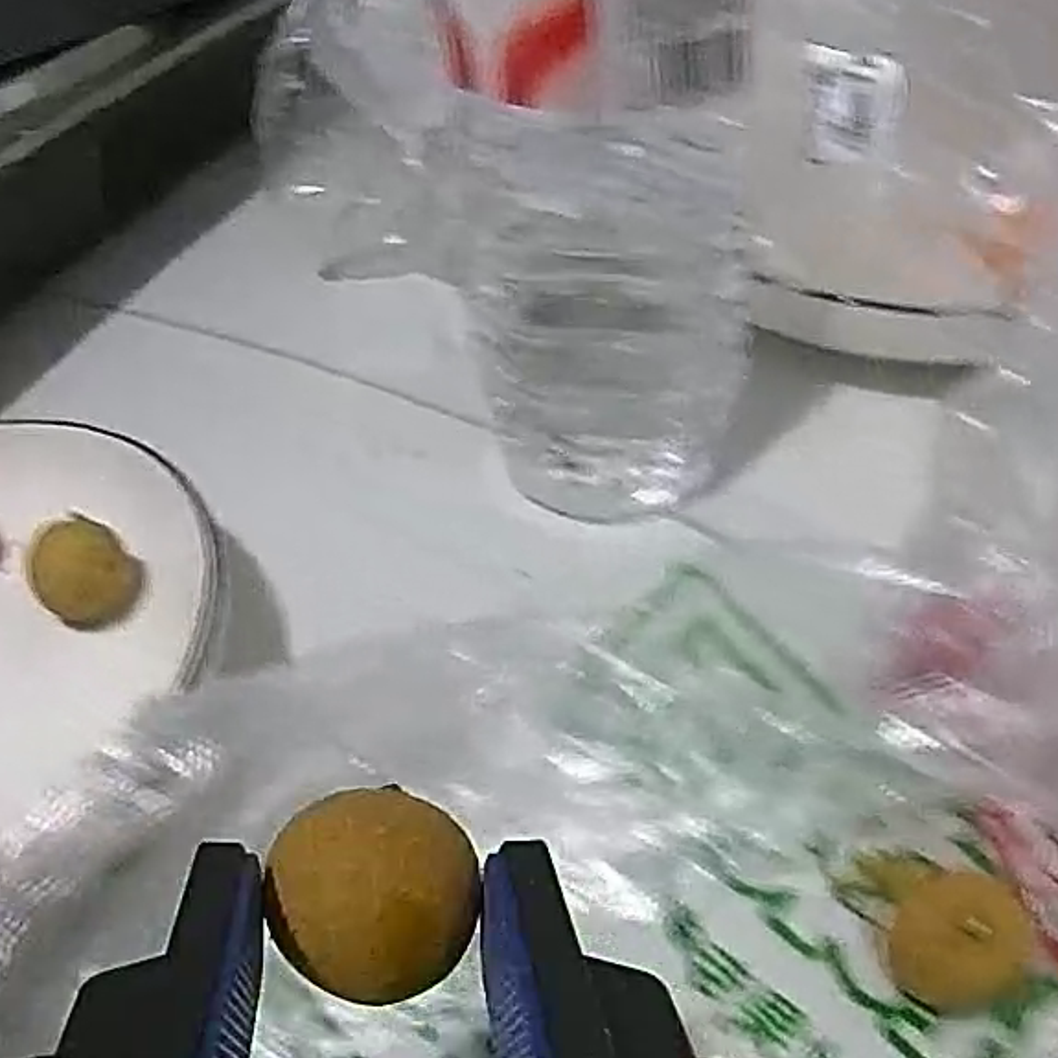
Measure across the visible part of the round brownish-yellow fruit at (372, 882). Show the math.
True size ≈ 2.4 cm
Opposite edges: (364, 788), (384, 1006)
Apparent size = √((384 − 364)² + (1006 − 788)²) = 219 px
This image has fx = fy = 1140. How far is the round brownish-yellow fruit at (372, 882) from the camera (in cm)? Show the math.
Depth = focal length × true size / apparent size = 1140 × 2.4 / 219 = 12.5 cm
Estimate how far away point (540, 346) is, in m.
0.259
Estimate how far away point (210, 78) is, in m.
0.470
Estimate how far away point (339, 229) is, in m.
0.403
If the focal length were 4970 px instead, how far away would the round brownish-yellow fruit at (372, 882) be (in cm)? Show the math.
Depth = focal length × true size / apparent size = 4970 × 2.4 / 219 = 54.5 cm
